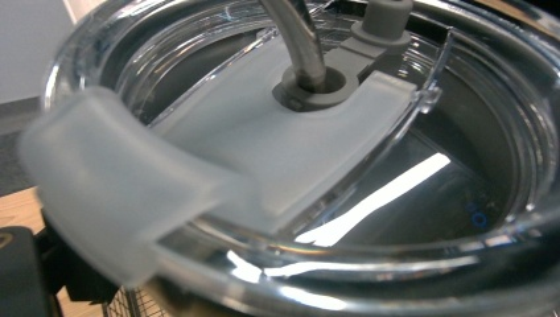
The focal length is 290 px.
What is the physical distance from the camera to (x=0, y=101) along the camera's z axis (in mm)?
1344

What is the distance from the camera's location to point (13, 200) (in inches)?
13.36

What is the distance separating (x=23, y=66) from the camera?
130.8cm

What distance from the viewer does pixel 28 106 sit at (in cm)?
140.4

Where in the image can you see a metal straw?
[299, 36]

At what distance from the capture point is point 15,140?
4.140 feet

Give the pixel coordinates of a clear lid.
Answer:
(423, 198)

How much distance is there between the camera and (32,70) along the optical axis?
1.33m
